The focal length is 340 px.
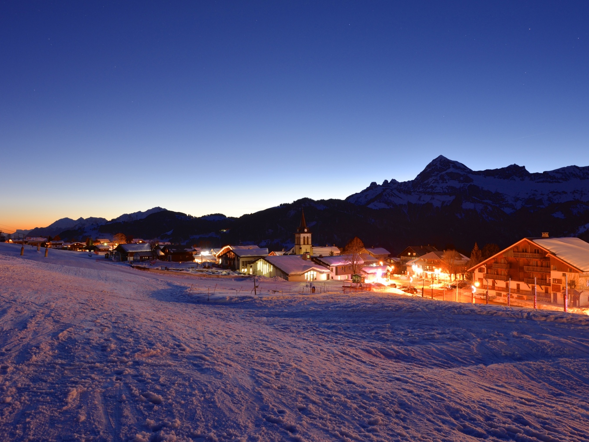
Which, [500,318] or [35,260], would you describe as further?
[35,260]

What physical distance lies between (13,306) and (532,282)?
175 feet

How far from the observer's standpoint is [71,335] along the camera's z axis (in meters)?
11.5

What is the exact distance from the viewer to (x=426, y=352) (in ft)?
38.3

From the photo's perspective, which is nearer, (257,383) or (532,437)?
(532,437)

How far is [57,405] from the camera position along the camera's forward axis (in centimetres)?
653

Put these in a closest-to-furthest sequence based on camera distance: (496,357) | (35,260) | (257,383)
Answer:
(257,383)
(496,357)
(35,260)

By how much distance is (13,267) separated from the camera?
30.3 meters

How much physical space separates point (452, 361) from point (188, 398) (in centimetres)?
831

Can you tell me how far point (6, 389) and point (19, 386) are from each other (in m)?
0.22

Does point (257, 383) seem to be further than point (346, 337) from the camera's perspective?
No

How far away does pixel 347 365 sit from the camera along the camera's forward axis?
10.1m

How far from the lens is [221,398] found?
7.09m

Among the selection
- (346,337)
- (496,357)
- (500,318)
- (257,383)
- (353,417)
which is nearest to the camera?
(353,417)

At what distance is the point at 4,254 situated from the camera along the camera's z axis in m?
44.6

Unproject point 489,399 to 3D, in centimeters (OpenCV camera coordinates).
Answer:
(437, 402, 749)

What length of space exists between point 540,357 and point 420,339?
3914 millimetres

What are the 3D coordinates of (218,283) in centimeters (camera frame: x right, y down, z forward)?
(-1026, 850, 4552)

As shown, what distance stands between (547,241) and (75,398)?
5429 cm

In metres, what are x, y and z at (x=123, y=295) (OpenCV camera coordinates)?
(-12.76, 5.57, 25.38)

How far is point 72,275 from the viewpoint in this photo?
3385cm

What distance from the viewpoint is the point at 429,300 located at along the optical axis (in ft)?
77.2

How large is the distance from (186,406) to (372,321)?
12297mm
